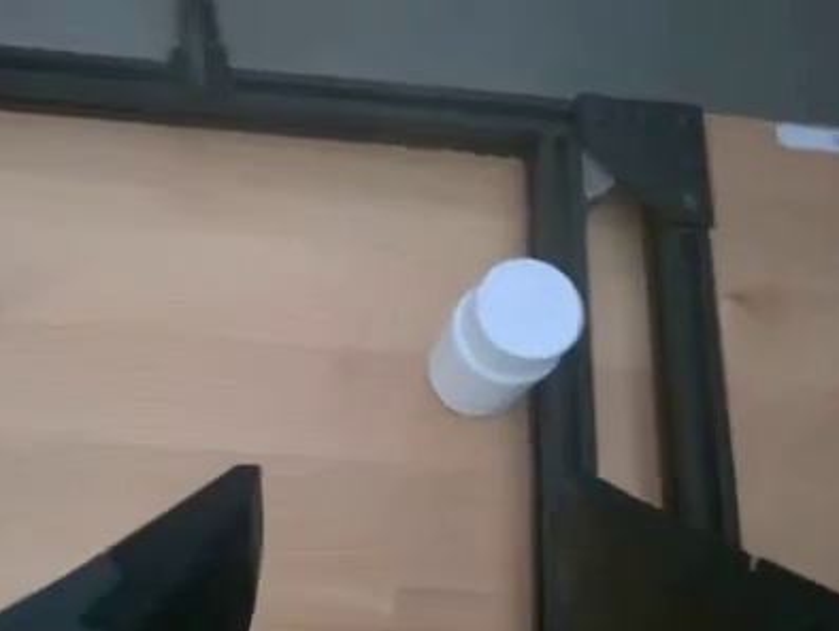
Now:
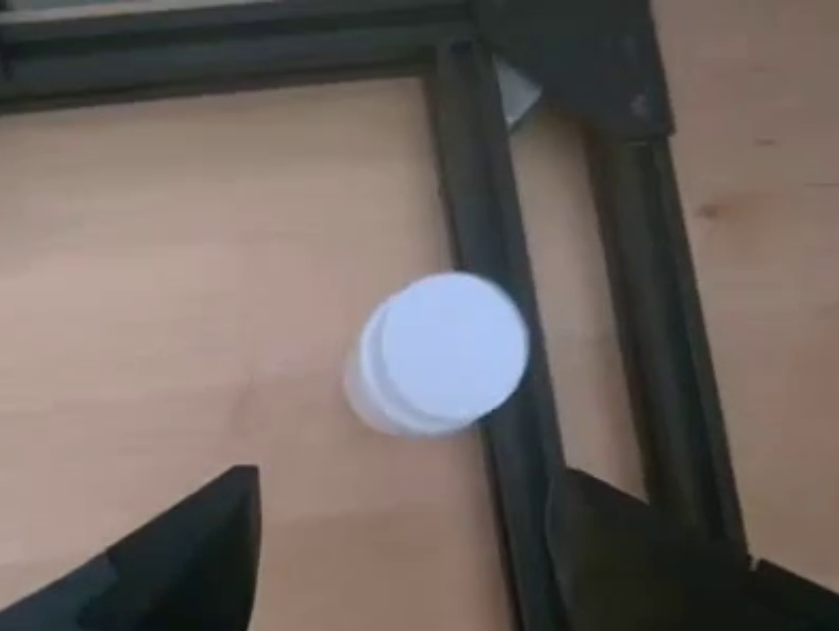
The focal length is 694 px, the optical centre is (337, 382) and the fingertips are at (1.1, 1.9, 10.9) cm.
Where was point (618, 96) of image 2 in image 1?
[673, 191]
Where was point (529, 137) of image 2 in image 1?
[601, 212]
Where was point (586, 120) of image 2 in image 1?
[646, 204]
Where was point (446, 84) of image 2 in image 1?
[544, 162]
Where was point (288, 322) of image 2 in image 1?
[392, 313]
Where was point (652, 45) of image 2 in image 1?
[704, 161]
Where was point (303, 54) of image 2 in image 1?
[442, 124]
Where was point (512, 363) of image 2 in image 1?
[569, 327]
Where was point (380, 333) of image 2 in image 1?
[473, 303]
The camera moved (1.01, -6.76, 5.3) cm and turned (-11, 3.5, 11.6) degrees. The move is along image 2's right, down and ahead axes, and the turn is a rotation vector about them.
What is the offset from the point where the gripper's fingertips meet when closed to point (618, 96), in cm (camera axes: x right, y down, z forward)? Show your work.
Match in image 1: (673, 191)
Lens distortion: small
With the camera's turn undone = (673, 191) rotated by (11, -3.5, -11.6) degrees = (587, -20)
Shift in y = -20 - 96 = -116 px
Pixels from centre = -20 - 382 = -402 px
Depth = (focal length × move down - pixels from centre × move ahead) / shift = (694 × (-6.76) - (-402) × 5.3) / (-116) = (-4691.44 - (-2130.6)) / (-116) = -2560.84 / (-116) = 22.1 cm
Right of the camera = (x - centre x) × depth / focal length = (618 - 337) × 22.1 / 694 = 8.9 cm
Down from the camera = (y - centre y) × depth / focal length = (96 - 382) × 22.1 / 694 = -9.1 cm
From the fingertips = (right, down, depth) - fingertips = (8.9, -9.1, 22.1) - (1.1, 1.9, 10.9) = (7.8, -11.0, 11.2) cm
Between the fingers? no
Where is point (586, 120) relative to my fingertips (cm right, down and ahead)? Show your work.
Match in image 1: (646, 204)
Lens distortion: small
With the camera's turn undone = (646, 204) rotated by (11, -3.5, -11.6) degrees = (561, 0)
Shift in y = 0 - 120 = -120 px
Pixels from centre = 0 - 382 = -382 px
Depth = (focal length × move down - pixels from centre × move ahead) / shift = (694 × (-6.76) - (-382) × 5.3) / (-120) = (-4691.44 - (-2024.6)) / (-120) = -2666.84 / (-120) = 22.2 cm
Right of the camera = (x - centre x) × depth / focal length = (586 - 337) × 22.2 / 694 = 8.0 cm
Down from the camera = (y - centre y) × depth / focal length = (120 - 382) × 22.2 / 694 = -8.4 cm
From the fingertips = (right, down, depth) - fingertips = (8.0, -8.4, 22.2) - (1.1, 1.9, 10.9) = (6.9, -10.3, 11.3) cm
Between the fingers? no
